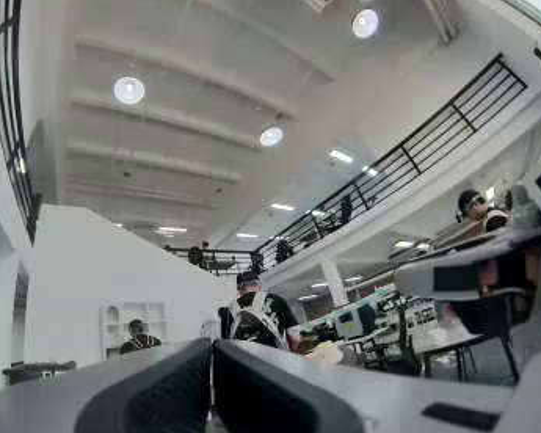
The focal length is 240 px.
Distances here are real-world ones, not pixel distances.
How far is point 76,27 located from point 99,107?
210.2cm

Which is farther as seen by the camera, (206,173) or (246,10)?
(206,173)

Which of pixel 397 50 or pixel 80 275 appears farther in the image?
pixel 397 50

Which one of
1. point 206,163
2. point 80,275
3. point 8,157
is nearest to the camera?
point 8,157

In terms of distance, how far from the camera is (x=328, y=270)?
5931mm

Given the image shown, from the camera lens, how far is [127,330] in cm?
295.5

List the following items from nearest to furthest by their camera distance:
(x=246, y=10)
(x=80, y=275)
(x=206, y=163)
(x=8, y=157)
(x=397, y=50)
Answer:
(x=8, y=157), (x=80, y=275), (x=246, y=10), (x=397, y=50), (x=206, y=163)

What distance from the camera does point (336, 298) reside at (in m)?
5.654

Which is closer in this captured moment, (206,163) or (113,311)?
(113,311)

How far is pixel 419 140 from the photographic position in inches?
196.42

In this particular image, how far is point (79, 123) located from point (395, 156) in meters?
7.970

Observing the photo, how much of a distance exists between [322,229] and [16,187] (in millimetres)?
6696

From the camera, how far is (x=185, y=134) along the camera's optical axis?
20.724 feet

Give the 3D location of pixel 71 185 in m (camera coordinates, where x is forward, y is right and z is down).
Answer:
(5.869, -6.312, -1.051)

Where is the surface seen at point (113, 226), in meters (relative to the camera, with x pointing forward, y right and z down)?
(3.737, -2.868, 0.187)

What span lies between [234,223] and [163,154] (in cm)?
418.7

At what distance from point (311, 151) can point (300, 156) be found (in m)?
0.392

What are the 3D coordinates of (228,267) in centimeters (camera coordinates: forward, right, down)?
(759.5, -135.3, 168.6)

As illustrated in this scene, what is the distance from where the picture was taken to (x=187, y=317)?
385.1 centimetres

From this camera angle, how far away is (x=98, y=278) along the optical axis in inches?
121.41

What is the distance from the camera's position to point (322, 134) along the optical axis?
6860 millimetres

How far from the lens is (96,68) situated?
3761mm

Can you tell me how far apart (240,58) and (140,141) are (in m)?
3.562
